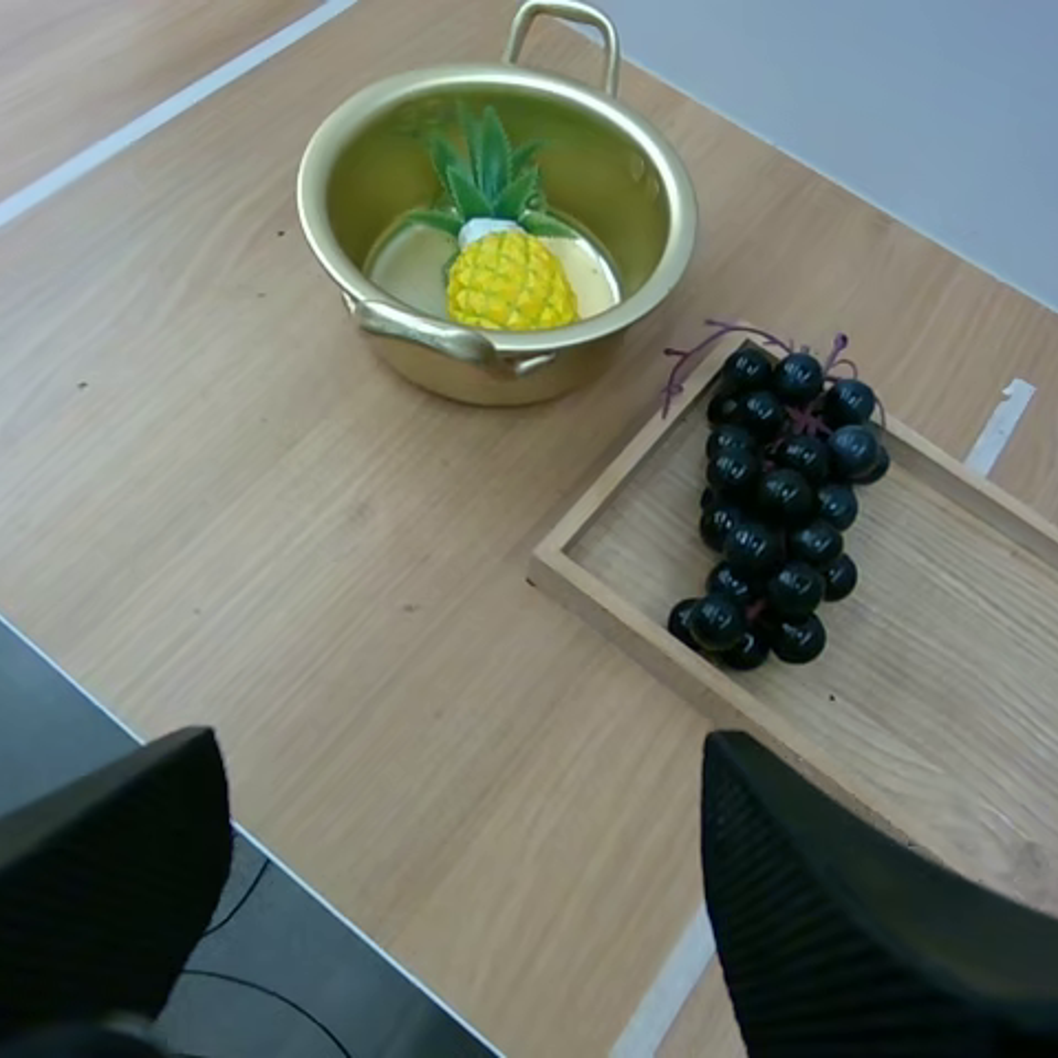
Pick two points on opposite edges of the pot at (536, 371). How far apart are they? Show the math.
Physical size: about 15.8 cm
Edges: (425, 68), (591, 377)
Size in pixels = sqrt((591 - 425)^2 + (377 - 68)^2) = 351 px
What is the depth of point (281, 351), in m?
0.392
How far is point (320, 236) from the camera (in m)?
0.329
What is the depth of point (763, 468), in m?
0.350
